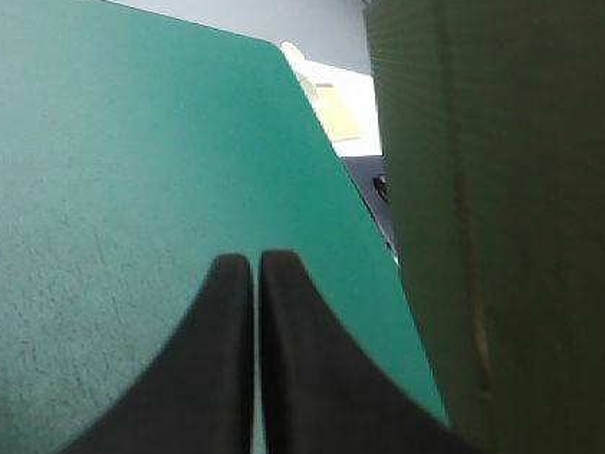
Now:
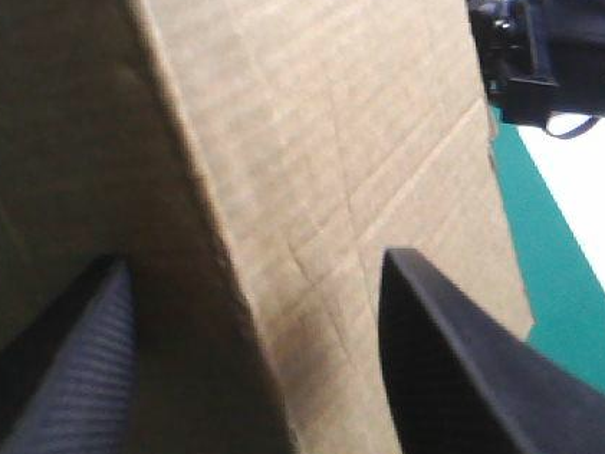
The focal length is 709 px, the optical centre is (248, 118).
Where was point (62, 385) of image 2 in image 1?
on the gripper
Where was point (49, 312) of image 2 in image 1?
on the gripper
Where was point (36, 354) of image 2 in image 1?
on the gripper
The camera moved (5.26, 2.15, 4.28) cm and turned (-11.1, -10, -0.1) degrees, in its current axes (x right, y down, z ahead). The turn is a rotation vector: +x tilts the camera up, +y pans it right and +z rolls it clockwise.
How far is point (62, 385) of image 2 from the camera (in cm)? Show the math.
In image 1: it moves with the camera, so can't triangulate
Depth by eye ≈ 8.1 cm
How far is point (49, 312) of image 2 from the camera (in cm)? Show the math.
In image 1: it moves with the camera, so can't triangulate
Depth by eye ≈ 9.6 cm
